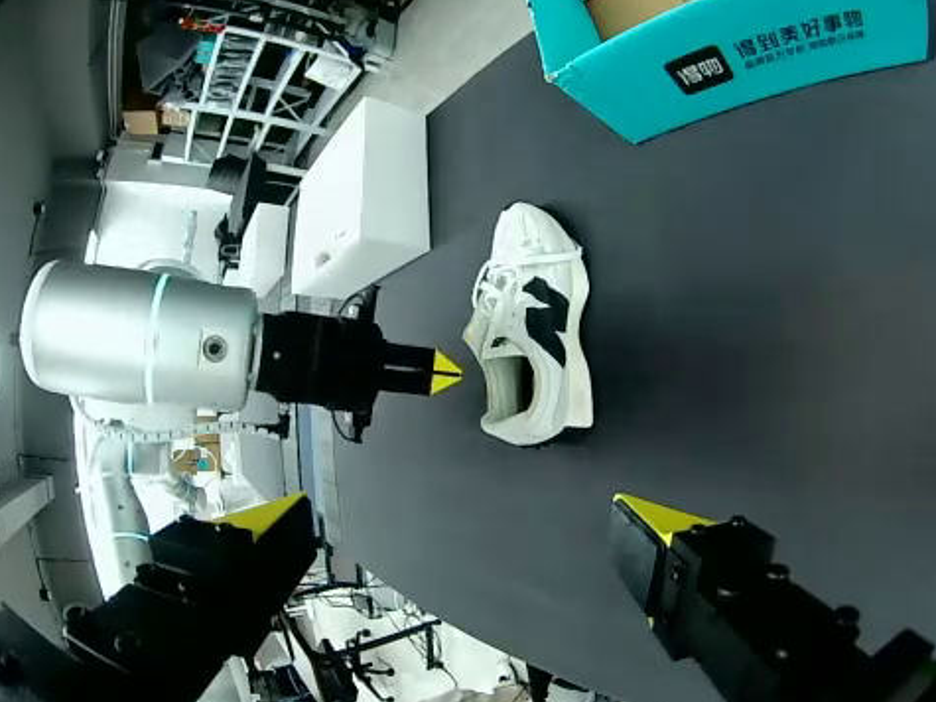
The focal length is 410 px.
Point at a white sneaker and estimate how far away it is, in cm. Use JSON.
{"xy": [536, 350], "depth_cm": 41.7}
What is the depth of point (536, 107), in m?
0.521
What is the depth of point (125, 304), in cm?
20.4
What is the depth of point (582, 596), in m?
0.434
